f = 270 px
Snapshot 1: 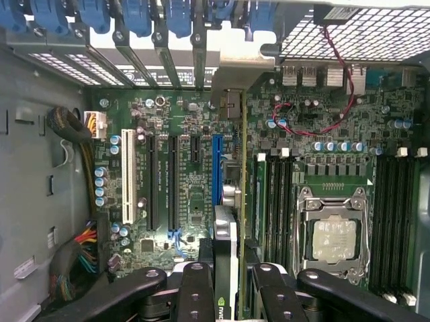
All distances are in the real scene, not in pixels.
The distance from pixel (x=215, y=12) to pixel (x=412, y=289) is 319 millimetres.
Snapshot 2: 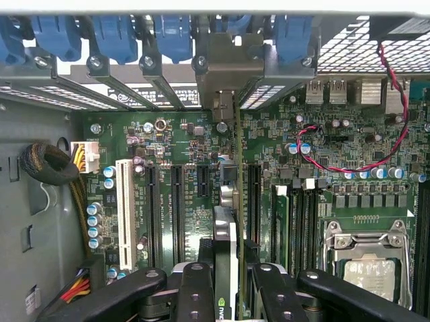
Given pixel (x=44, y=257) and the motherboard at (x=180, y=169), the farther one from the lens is the motherboard at (x=180, y=169).
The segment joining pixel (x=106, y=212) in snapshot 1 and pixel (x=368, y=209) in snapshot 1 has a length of 255 millimetres.
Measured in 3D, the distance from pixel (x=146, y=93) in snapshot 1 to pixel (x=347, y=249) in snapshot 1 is 247 millimetres.
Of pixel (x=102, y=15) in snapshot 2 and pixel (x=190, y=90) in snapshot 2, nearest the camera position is pixel (x=102, y=15) in snapshot 2.
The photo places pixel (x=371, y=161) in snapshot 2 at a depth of 216 millimetres.
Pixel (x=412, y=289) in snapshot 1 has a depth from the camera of 269 millimetres.
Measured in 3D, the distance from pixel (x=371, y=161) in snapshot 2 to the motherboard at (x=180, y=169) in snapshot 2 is 156 millimetres.
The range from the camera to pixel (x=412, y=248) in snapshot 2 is 222 millimetres.
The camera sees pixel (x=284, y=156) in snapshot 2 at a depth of 214 millimetres.
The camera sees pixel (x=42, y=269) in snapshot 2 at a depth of 169 millimetres.
